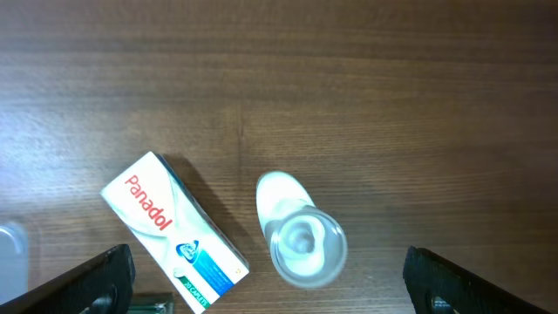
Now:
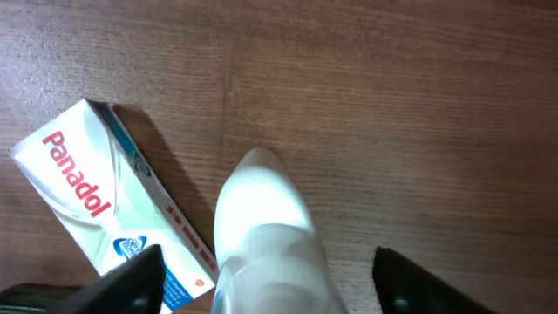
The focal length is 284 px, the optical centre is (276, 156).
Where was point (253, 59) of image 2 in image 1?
[255, 114]
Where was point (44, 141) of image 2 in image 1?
[125, 183]
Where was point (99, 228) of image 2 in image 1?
[165, 238]
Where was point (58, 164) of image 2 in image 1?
[136, 197]
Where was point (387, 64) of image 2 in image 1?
[345, 106]
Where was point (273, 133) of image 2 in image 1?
[275, 162]
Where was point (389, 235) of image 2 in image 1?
[367, 225]
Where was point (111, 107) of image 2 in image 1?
[162, 156]
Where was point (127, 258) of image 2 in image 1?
[186, 258]
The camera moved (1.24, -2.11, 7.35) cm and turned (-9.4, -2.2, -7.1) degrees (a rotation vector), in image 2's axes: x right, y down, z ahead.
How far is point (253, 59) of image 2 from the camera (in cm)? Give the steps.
Match in image 1: (255, 114)
Lens distortion: small
With the camera's turn undone = (255, 114) rotated by (9.4, 2.2, 7.1) degrees = (274, 63)
Parallax in x = 274 - 253 = 21 px
Pixels from centre = 274 - 276 = -2 px
Depth = (focal length × move right - pixels from centre × move ahead) / parallax = (284 × 1.24 - (-2) × 7.35) / 21 = (352.16 - (-14.7)) / 21 = 366.86 / 21 = 17.5 cm
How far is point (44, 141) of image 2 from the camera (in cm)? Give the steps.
Match in image 1: (125, 183)
Lens distortion: small
With the camera's turn undone = (125, 183) rotated by (9.4, 2.2, 7.1) degrees = (139, 118)
Parallax in x = 139 - 44 = 95 px
Pixels from centre = 139 - 276 = -137 px
Depth = (focal length × move right - pixels from centre × move ahead) / parallax = (284 × 1.24 - (-137) × 7.35) / 95 = (352.16 - (-1006.95)) / 95 = 1359.11 / 95 = 14.3 cm
